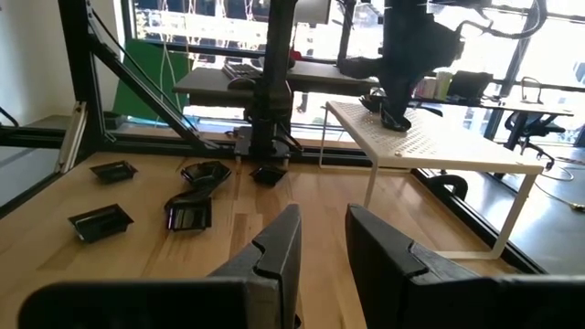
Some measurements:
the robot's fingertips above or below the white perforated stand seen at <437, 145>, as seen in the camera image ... below
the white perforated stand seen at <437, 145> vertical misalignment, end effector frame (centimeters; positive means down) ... 7
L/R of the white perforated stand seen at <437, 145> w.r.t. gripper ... right
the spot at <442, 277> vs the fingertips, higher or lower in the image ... lower
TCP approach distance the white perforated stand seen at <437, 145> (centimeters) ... 30
